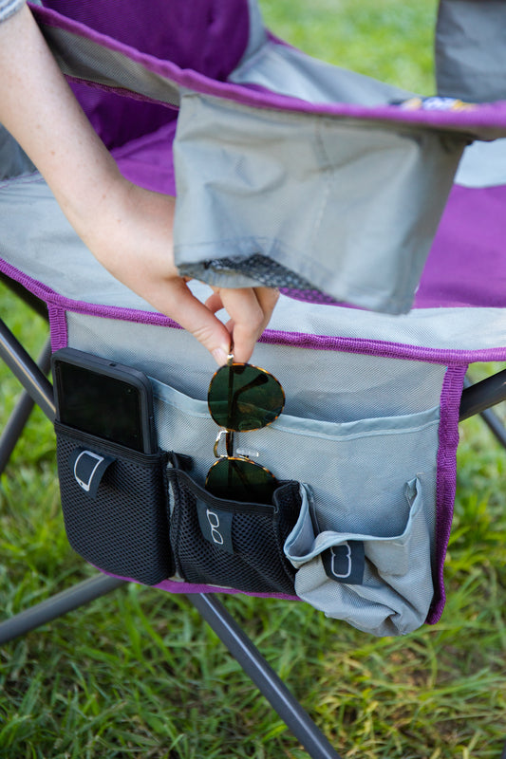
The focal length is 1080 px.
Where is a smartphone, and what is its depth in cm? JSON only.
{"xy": [103, 399], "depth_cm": 84.1}
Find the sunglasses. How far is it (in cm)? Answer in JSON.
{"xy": [239, 415], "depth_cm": 79.8}
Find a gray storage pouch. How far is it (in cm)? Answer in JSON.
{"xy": [366, 571], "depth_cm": 80.3}
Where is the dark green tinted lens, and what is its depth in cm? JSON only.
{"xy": [244, 398], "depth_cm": 78.9}
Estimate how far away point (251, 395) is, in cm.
78.8
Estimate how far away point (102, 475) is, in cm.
83.9
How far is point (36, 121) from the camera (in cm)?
72.1
